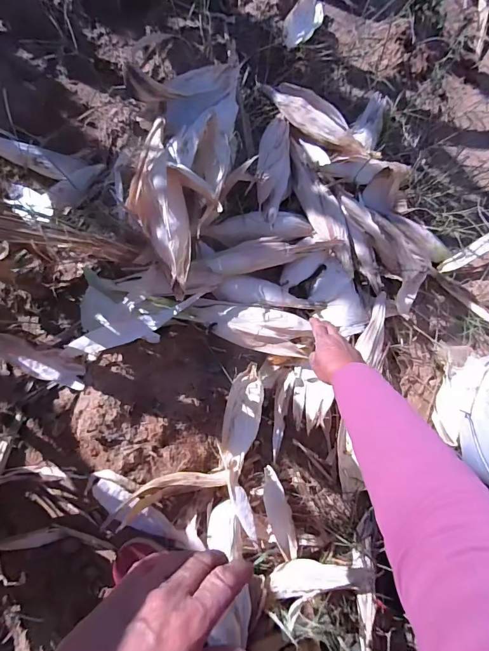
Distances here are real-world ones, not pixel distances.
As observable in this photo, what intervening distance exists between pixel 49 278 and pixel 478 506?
727 millimetres

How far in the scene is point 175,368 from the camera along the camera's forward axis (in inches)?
25.68

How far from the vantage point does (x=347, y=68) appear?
2.624 ft

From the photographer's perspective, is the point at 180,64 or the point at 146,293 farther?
the point at 180,64

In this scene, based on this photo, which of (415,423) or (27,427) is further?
(27,427)

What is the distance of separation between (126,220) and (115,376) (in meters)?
0.272

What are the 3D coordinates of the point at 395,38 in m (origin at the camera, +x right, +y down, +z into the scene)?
(0.330, -0.626, 0.786)

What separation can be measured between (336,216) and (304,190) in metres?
0.083

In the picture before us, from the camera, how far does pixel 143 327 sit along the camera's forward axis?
0.578 m

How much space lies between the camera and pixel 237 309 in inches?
25.35

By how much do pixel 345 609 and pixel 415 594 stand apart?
45.7 cm

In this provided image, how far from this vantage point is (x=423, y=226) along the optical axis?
0.728 m

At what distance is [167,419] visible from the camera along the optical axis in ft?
2.034

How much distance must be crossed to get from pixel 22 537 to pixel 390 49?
46.45 inches

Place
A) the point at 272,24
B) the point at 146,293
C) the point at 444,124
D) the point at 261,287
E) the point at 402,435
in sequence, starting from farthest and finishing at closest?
the point at 444,124
the point at 272,24
the point at 261,287
the point at 146,293
the point at 402,435

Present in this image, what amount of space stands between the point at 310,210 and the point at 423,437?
47.2 centimetres

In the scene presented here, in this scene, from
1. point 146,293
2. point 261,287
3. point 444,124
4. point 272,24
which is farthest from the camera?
point 444,124

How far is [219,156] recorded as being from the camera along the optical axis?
2.042 ft

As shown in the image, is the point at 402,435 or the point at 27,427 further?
the point at 27,427

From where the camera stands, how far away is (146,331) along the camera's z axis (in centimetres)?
57.6

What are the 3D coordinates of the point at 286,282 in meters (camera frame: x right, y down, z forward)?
(0.080, -0.084, 0.695)

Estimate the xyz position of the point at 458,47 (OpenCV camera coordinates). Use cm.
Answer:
(50.1, -65.0, 84.5)

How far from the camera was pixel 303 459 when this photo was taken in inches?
26.89
